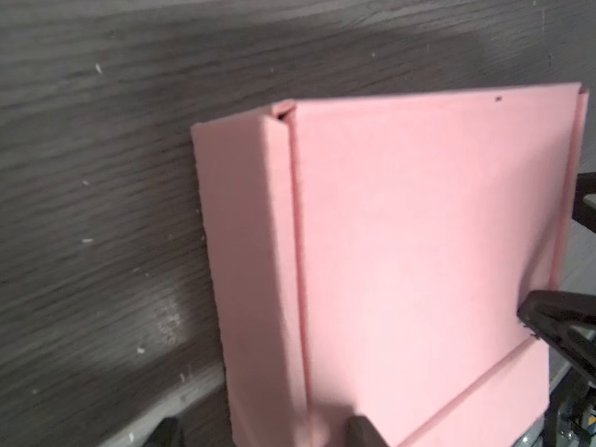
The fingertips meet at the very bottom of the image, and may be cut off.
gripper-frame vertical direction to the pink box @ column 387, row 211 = Up.
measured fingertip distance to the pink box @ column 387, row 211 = 0.066 meters.
